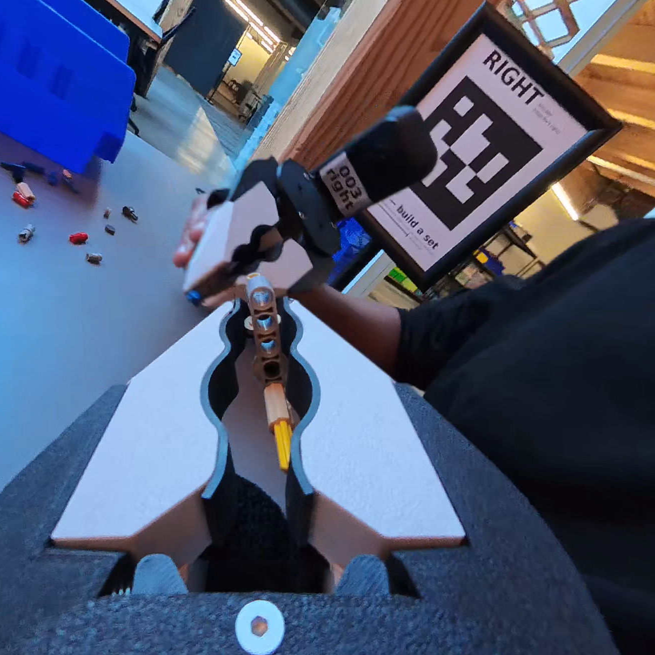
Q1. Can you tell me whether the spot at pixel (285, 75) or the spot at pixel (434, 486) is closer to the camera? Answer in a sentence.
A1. The spot at pixel (434, 486) is closer.

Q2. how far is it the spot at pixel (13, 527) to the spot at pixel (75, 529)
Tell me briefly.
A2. Approximately 10 mm.

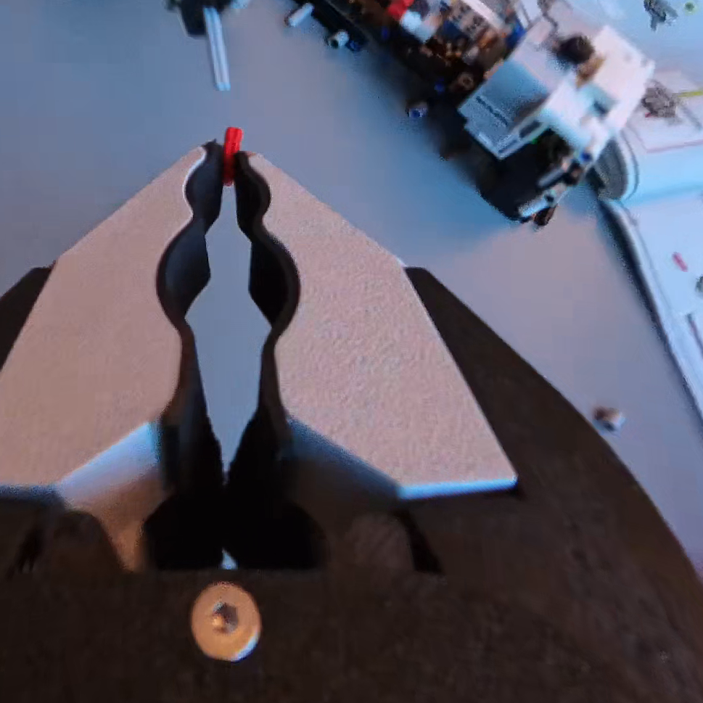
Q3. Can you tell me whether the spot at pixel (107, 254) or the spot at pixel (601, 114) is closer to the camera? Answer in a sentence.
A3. The spot at pixel (107, 254) is closer.

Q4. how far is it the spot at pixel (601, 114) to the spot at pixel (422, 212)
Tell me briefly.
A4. Approximately 86 mm.

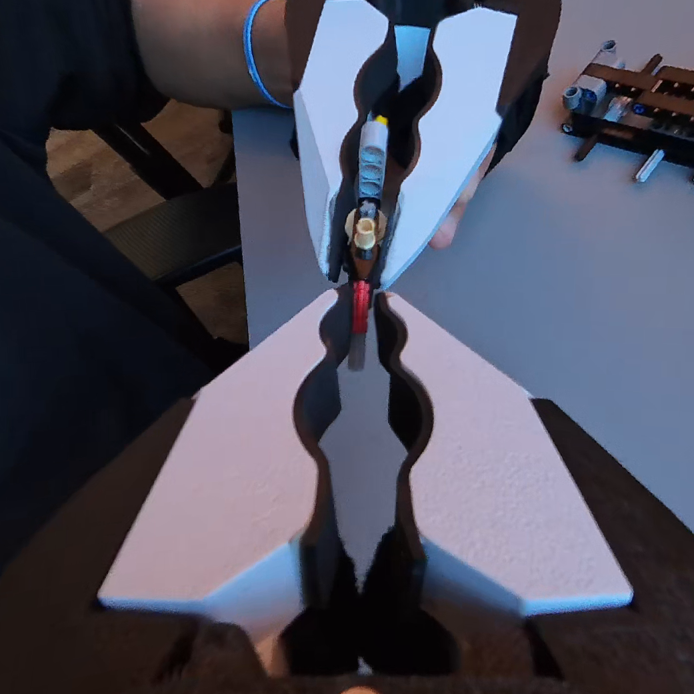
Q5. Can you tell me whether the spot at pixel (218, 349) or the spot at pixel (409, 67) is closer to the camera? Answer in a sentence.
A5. The spot at pixel (409, 67) is closer.

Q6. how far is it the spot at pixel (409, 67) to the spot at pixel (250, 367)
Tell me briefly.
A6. Approximately 161 mm.

